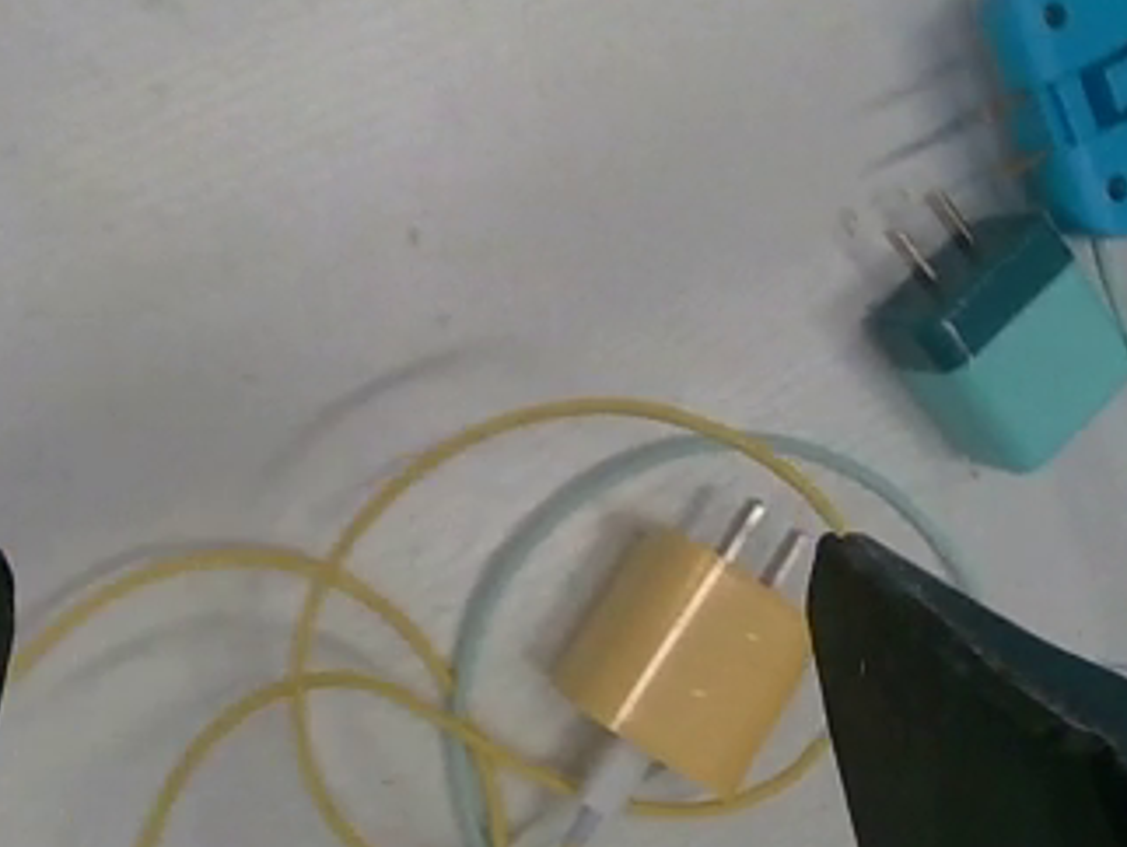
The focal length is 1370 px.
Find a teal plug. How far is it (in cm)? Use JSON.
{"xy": [999, 334], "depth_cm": 29.0}
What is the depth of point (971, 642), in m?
0.108
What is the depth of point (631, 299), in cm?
29.8
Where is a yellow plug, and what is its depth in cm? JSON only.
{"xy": [687, 659], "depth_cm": 27.1}
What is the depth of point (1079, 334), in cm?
29.6
